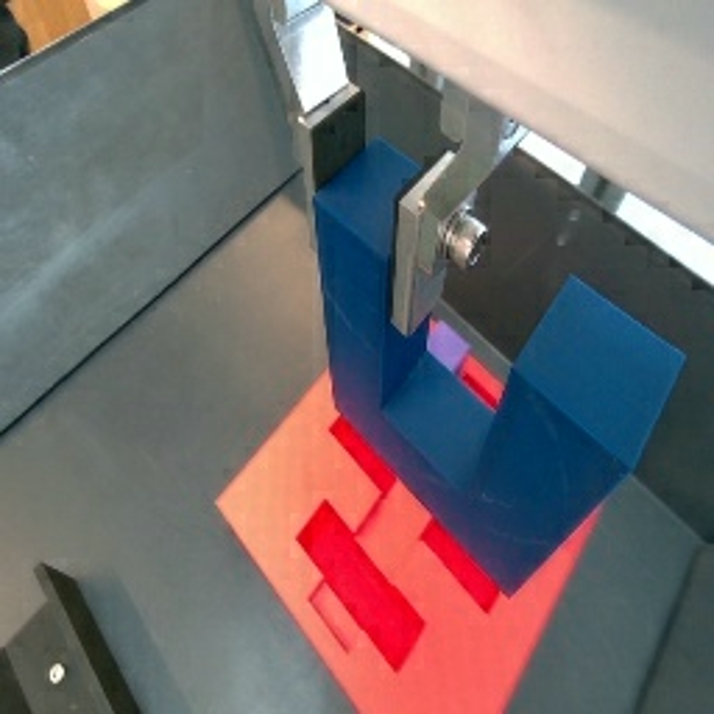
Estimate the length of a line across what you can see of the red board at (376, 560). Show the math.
Real size ≈ 24.5 cm
Opposite edges: (233, 485), (534, 643)
Size in the image = sqrt((534 - 233)^2 + (643 - 485)^2) = 340 px
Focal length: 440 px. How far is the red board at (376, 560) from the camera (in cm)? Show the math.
Depth = focal length * real size / size in the image = 440 * 24.5 / 340 = 31.7 cm
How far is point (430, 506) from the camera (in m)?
0.188
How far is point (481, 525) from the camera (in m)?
0.163
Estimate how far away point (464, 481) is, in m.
0.164
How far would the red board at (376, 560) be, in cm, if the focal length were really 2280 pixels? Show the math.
Depth = focal length * real size / size in the image = 2280 * 24.5 / 340 = 164.3 cm
